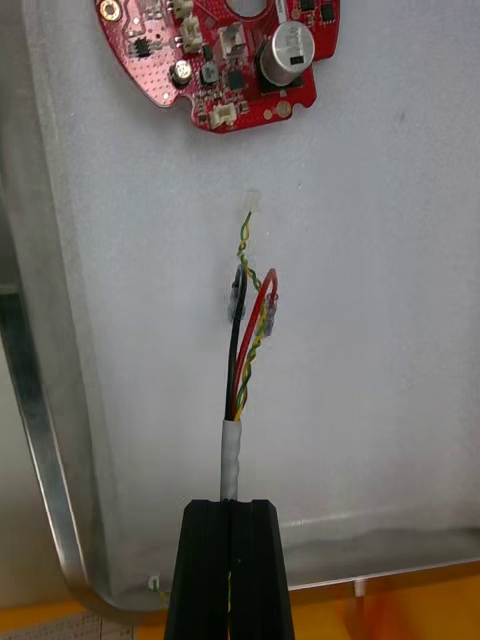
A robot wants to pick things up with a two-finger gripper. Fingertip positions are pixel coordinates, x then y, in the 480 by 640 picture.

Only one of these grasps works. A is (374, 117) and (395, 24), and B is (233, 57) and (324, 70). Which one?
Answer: B

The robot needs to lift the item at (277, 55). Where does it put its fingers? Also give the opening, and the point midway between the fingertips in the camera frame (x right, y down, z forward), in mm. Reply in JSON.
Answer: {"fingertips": [[242, 17], [315, 102]], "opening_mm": 39, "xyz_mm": [18, -95, 144]}

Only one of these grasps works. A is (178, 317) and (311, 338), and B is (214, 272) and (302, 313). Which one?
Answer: A

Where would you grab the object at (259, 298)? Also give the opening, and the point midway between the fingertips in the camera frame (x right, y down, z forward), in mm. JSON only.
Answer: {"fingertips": [[208, 301], [289, 332]], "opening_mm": 39, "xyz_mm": [8, -1, 173]}

